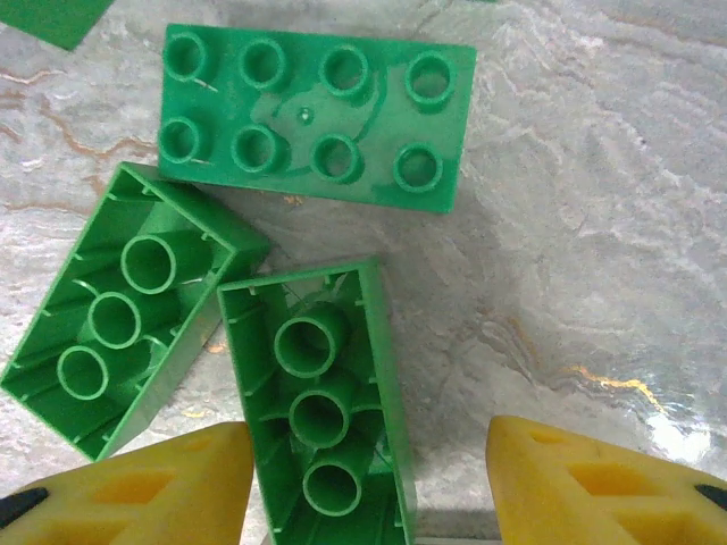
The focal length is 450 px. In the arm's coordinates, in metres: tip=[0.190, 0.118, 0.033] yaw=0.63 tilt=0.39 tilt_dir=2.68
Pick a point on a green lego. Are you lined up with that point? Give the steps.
Green lego: pixel (344, 118)
Going straight down, the gripper lands at: (377, 422)
Gap right in the picture ≈ -0.004 m
Gap up in the picture ≈ 0.066 m
Picture right, in the arm's axes = (cos(yaw), sin(yaw)) = (cos(0.63), sin(0.63)) = (0.808, 0.589)
Picture up, in the arm's axes = (-sin(yaw), cos(yaw)) = (-0.589, 0.808)
Move = gap right × picture right + gap up × picture up = -0.004 × (0.808, 0.589) + 0.066 × (-0.589, 0.808) = (-0.042, 0.051) m
New position = tip + move = (0.190, 0.118) + (-0.042, 0.051) = (0.148, 0.169) m
Length of the move = √((-0.042)² + 0.051²) = 0.066 m
Lined up (within 0.02 m)? 0.066 ≥ 0.02, so no
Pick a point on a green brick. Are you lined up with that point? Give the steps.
Green brick: pixel (309, 335)
Going straight down, the gripper lands at: (377, 422)
Gap right in the picture ≈ -0.016 m
Gap up in the picture ≈ 0.020 m
Picture right, in the arm's axes = (cos(yaw), sin(yaw)) = (cos(0.63), sin(0.63)) = (0.808, 0.589)
Picture up, in the arm's axes = (-sin(yaw), cos(yaw)) = (-0.589, 0.808)
Move = gap right × picture right + gap up × picture up = -0.016 × (0.808, 0.589) + 0.020 × (-0.589, 0.808) = (-0.025, 0.007) m
New position = tip + move = (0.190, 0.118) + (-0.025, 0.007) = (0.165, 0.125) m
Length of the move = √((-0.025)² + 0.007²) = 0.026 m
Lined up (within 0.02 m)? 0.026 ≥ 0.02, so no
